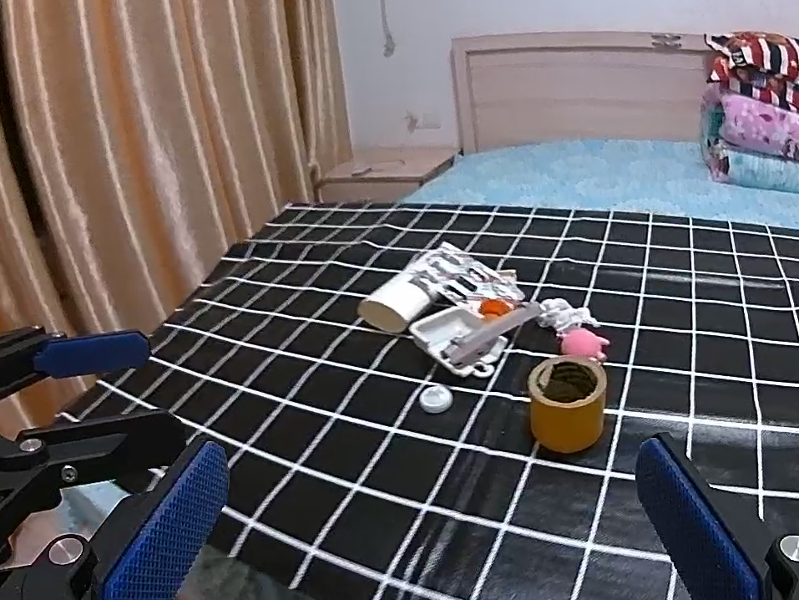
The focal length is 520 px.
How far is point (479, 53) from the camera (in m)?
1.991
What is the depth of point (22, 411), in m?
1.031
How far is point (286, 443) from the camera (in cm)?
34.0
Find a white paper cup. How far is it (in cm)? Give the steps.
Pixel: (397, 303)
Opposite edges: (373, 326), (415, 284)
Span in the image = √((415 − 373)² + (326 − 284)²) = 59 px
Actual span ≈ 5.1 cm
Distance from the camera = focal length × actual span / span in the image = 520 × 5.1 / 59 = 44.9 cm
